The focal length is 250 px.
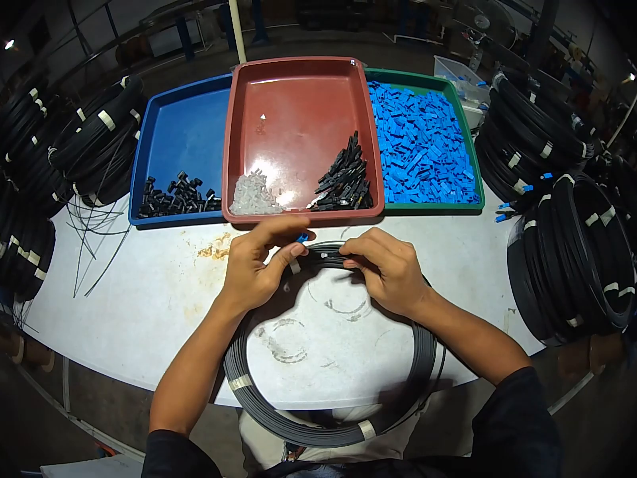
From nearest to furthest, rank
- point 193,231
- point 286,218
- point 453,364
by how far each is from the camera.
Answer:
point 286,218 → point 453,364 → point 193,231

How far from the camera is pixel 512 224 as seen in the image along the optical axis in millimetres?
413

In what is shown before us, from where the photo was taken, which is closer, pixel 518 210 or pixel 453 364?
pixel 453 364

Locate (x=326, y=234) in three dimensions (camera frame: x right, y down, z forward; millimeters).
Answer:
(14, -8, 407)

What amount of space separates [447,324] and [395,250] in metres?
0.120

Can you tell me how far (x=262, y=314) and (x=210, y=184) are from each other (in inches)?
10.33

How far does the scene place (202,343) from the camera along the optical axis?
0.837 feet

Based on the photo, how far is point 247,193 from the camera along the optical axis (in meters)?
0.409

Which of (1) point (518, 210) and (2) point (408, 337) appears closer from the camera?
(2) point (408, 337)

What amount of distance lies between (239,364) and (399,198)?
36.6cm

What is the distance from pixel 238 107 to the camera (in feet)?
1.353

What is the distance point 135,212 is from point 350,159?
439 mm

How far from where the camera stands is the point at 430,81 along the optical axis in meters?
0.436

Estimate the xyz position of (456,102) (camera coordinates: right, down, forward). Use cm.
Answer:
(31.4, -30.7, 42.3)

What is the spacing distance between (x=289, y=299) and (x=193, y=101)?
0.479 metres

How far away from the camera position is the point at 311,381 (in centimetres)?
29.5

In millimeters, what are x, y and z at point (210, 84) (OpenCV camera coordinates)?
(-244, -358, 443)

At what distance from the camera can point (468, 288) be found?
1.168 feet

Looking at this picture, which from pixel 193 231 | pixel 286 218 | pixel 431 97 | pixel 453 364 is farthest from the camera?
pixel 431 97

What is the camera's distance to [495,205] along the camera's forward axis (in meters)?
0.438

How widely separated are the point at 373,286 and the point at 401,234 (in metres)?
0.162

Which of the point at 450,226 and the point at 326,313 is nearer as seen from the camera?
the point at 326,313

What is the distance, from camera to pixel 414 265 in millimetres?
262
